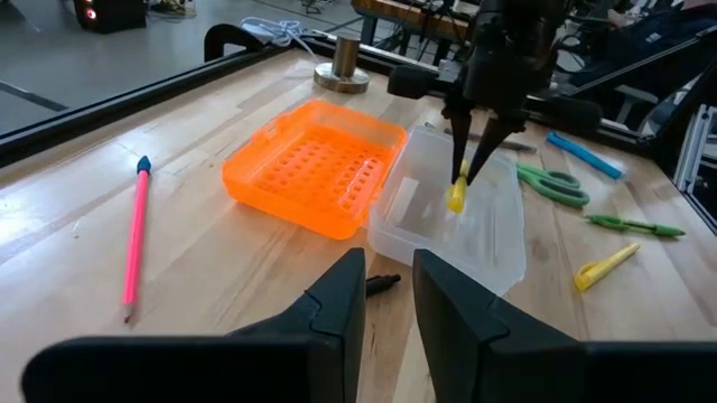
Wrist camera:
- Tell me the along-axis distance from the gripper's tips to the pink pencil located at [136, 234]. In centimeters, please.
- Still 15cm.
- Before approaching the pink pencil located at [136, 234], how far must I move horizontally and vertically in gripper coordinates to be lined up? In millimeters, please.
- You'd move 179mm left and 57mm down.
